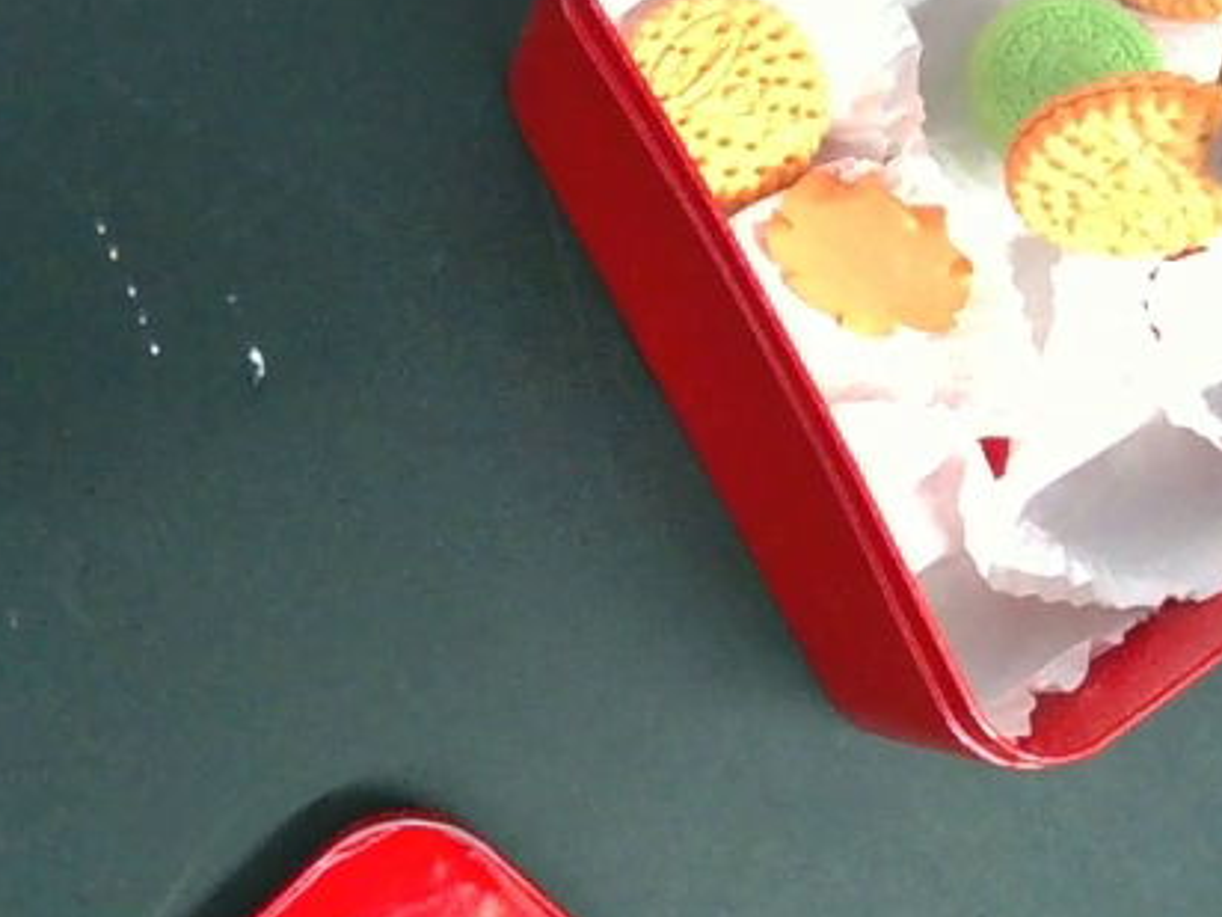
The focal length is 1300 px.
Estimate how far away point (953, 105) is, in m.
0.287
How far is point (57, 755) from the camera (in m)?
0.248
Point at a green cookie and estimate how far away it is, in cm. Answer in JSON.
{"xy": [1060, 37], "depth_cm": 28.5}
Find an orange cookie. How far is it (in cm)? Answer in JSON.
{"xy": [858, 244], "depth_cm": 27.4}
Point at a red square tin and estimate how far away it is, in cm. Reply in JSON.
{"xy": [624, 182], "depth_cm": 24.8}
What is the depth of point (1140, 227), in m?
0.251
